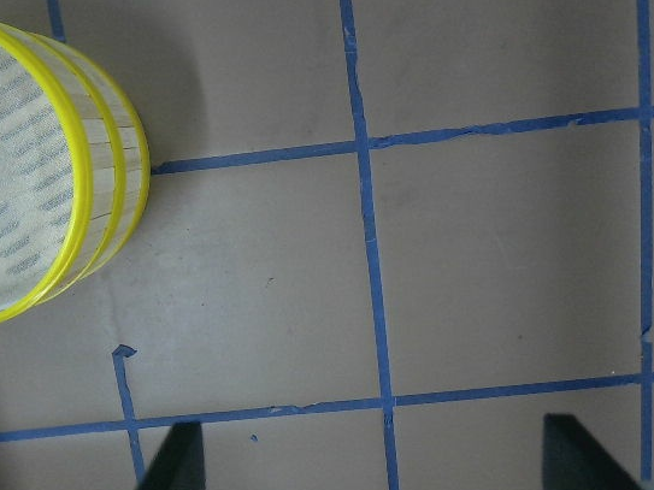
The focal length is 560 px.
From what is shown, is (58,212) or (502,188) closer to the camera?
(58,212)

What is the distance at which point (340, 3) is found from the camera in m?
0.449

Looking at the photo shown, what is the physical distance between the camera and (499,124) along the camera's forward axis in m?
0.465

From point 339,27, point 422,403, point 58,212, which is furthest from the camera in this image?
point 422,403

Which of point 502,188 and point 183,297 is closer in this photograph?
point 502,188

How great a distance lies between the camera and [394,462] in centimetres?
53.6

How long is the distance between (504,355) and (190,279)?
11.42 inches

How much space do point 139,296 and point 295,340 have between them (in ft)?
0.483

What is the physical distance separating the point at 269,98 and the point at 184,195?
0.112 metres

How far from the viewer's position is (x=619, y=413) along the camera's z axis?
51.7cm

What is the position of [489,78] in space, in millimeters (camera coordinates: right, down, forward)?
(134, -137, 457)

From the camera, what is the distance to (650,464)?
1.730ft

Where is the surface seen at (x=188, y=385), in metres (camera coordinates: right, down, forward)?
(-0.129, 0.131, 0.527)

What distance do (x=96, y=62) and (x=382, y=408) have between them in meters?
0.395

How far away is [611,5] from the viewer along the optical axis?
1.448 feet

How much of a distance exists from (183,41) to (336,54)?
0.127 m

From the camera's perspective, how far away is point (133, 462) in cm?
54.6

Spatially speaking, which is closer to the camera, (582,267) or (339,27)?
(339,27)

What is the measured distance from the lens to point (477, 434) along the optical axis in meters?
0.526

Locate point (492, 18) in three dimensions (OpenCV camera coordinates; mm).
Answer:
(133, -183, 447)

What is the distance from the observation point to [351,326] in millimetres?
508

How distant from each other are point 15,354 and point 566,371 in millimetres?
509

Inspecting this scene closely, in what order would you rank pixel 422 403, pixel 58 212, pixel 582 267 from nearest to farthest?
pixel 58 212
pixel 582 267
pixel 422 403
